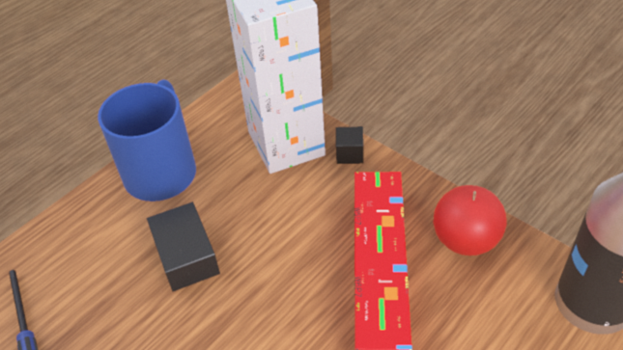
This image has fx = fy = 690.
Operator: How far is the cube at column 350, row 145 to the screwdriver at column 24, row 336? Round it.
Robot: 37 cm.
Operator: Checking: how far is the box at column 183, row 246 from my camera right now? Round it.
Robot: 65 cm.
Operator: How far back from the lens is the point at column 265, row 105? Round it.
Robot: 68 cm.
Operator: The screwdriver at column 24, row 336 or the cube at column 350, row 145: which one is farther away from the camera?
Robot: The cube.
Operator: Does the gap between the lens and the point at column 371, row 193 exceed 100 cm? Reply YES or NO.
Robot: NO.
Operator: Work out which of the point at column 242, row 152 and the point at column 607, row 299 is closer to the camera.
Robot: The point at column 607, row 299.
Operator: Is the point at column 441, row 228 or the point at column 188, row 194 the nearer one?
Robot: The point at column 441, row 228.
